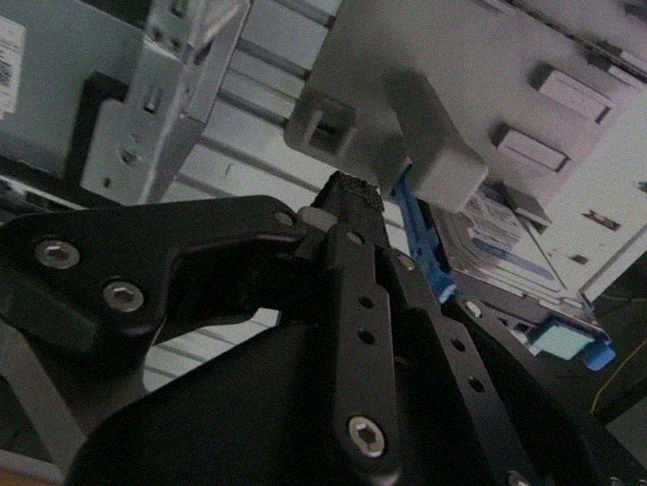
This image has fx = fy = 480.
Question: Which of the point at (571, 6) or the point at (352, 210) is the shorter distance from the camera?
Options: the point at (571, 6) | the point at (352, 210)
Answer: the point at (352, 210)

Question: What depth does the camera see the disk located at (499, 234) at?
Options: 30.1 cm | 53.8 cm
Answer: 30.1 cm

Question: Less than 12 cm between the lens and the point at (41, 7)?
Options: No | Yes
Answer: No

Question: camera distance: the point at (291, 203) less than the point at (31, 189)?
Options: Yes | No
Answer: No

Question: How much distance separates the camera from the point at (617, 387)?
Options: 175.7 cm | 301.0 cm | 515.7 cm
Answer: 175.7 cm

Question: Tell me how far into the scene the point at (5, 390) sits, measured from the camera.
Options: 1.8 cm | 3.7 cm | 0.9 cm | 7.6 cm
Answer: 7.6 cm

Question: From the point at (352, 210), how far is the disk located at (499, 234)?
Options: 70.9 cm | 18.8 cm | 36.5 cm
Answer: 18.8 cm

